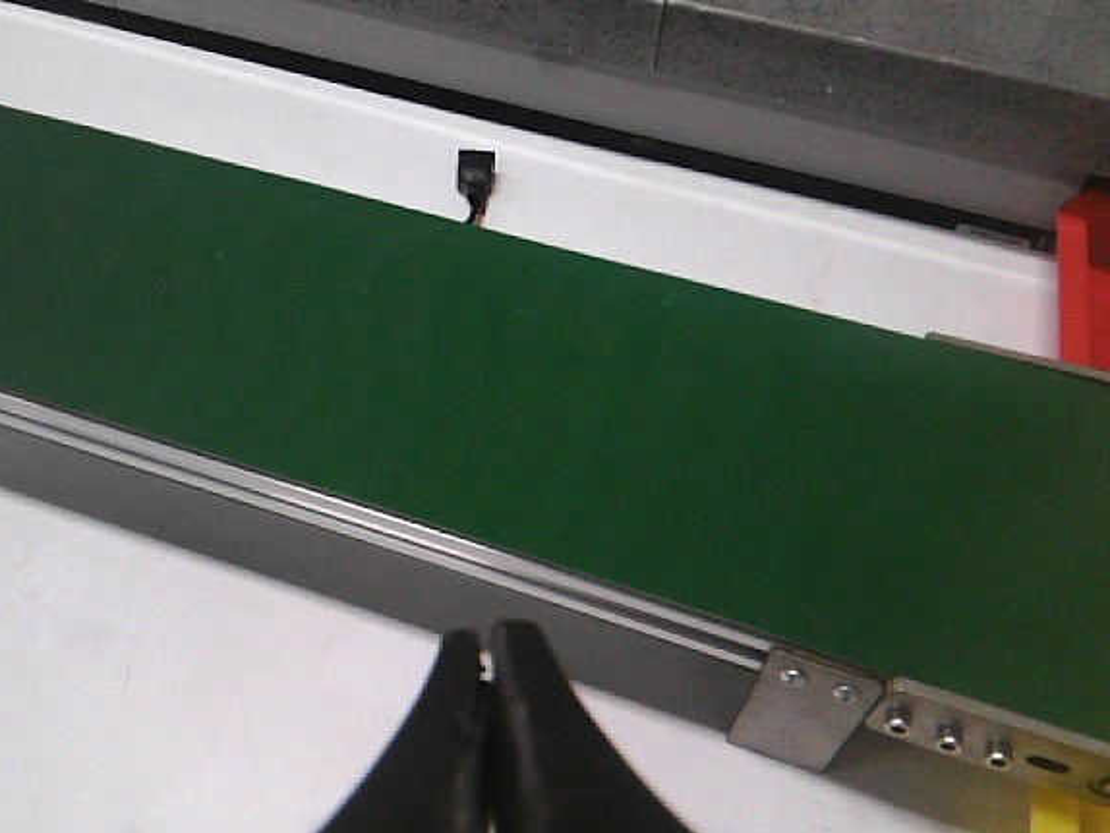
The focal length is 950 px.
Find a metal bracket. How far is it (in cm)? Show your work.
Position in the image: (807, 710)
Endpoints: (750, 691), (854, 729)
Size in the image = √((854 - 750)² + (729 - 691)²) = 111 px
Real size ≈ 3.3 cm
Depth = focal length · real size / size in the image = 950 · 3.3 / 111 = 28.2 cm
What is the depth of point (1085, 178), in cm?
46.9
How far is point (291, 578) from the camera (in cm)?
36.9
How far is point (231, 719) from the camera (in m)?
0.339
